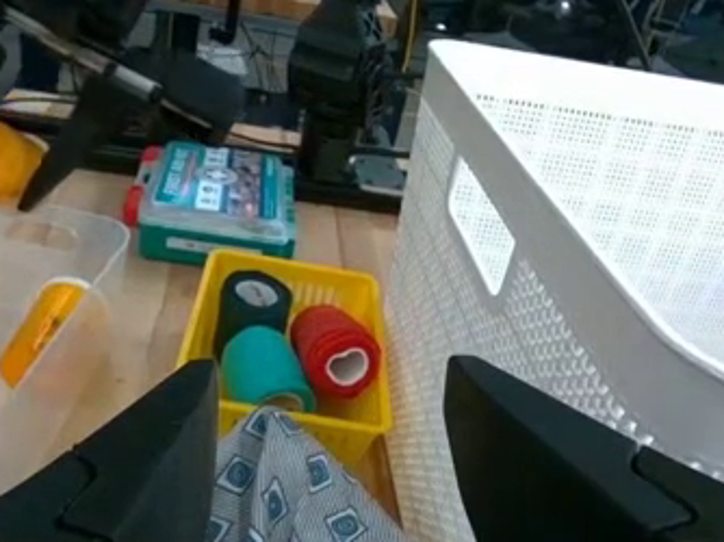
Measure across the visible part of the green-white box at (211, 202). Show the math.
Physical span ~ 12.7 cm
Edges: (139, 202), (293, 202)
Apparent span = 293 - 139 = 154 px
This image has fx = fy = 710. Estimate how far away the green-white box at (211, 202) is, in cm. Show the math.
Depth = focal length * physical span / apparent span = 710 * 12.7 / 154 = 58.6 cm
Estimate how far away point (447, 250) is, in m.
0.340
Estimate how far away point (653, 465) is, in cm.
7.0
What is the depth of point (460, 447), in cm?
10.0
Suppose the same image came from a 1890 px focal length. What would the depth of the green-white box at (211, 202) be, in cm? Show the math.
Depth = focal length * physical span / apparent span = 1890 * 12.7 / 154 = 155.9 cm
